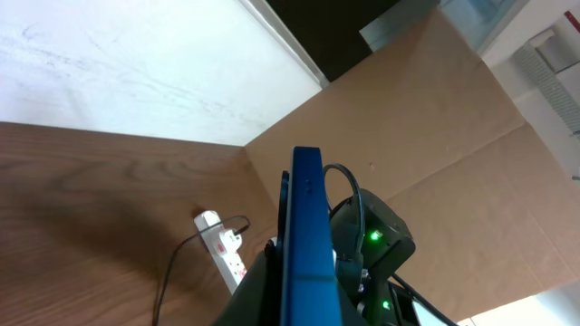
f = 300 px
<question>whether the phone at [306, 225] is farther from the viewer than the socket at [226, 246]</question>
<answer>No.</answer>
<question>Estimate the true distance between the socket at [226, 246] and the spot at [178, 75].</question>
<answer>Approximately 34.4 cm.</answer>
<question>Find the depth of the spot at [184, 139].</question>
<answer>Approximately 77.0 cm.</answer>
<question>Tell me which of the spot at [253, 150] and the spot at [251, 270] sits nearer to the lens.</question>
<answer>The spot at [251, 270].</answer>
